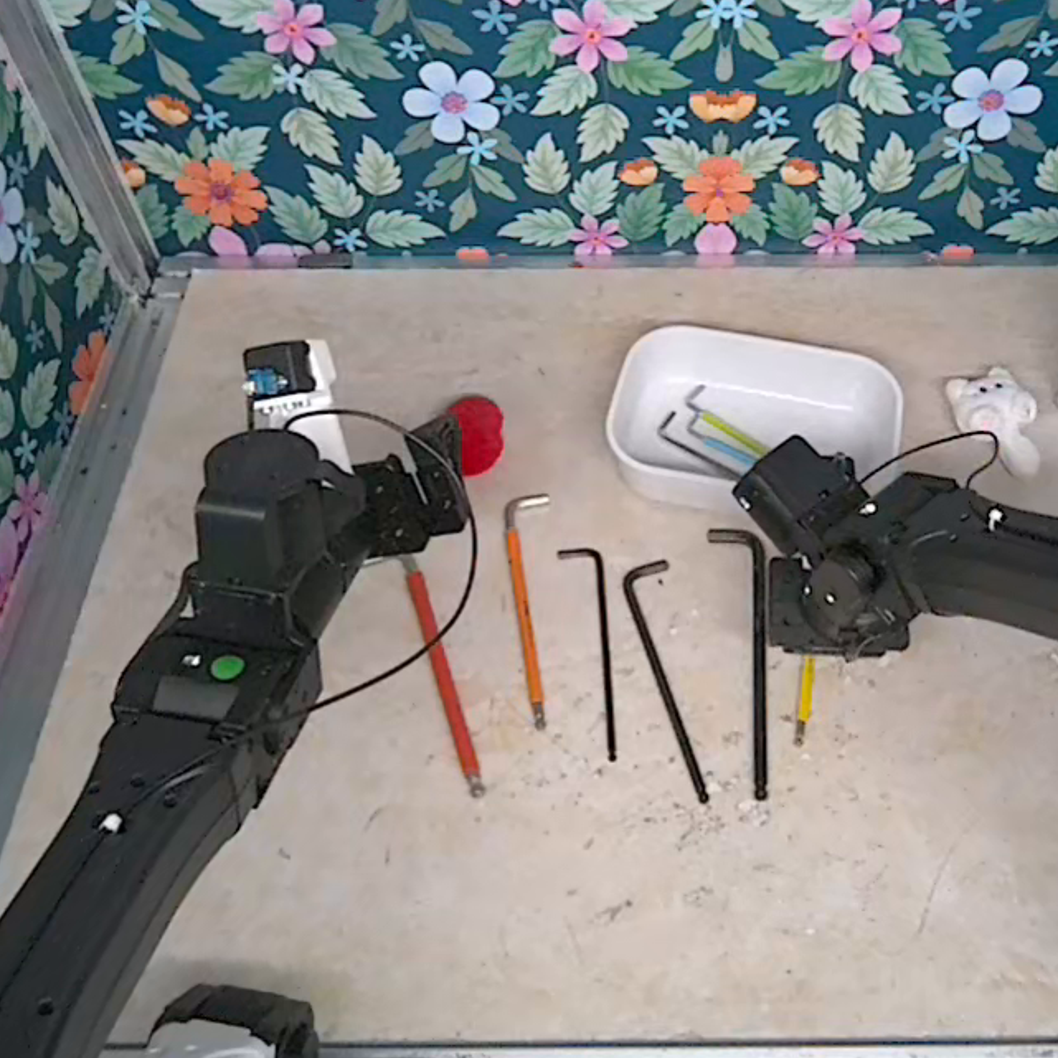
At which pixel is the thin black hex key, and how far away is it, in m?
(562, 552), 1.016 m
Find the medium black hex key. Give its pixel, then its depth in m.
(661, 669), 0.951 m
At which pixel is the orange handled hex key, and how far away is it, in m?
(530, 499), 1.046 m
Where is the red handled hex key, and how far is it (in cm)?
(476, 784), 89.3 cm
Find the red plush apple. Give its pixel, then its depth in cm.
(476, 418), 109.2 cm
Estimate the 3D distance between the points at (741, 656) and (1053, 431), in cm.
36.8
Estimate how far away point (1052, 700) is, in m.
0.933
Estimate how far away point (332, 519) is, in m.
0.693
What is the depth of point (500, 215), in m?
1.218
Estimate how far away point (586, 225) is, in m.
1.232
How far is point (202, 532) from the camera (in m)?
0.591
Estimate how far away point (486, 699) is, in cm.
93.8
